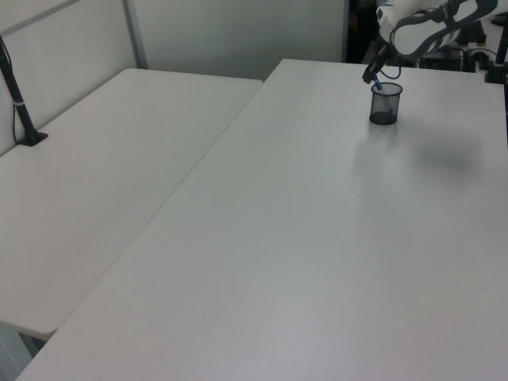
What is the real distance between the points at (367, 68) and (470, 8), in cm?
36.8
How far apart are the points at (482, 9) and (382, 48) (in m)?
0.335
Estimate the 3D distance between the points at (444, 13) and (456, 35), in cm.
15.2
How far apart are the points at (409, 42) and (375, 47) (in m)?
0.210
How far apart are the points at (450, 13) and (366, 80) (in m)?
0.407
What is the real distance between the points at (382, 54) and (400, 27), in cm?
18.5
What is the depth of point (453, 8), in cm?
102.1
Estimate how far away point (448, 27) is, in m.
1.045
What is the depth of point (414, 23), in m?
1.096
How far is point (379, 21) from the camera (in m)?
1.291
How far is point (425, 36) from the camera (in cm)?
108.6
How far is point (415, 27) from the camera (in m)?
1.094
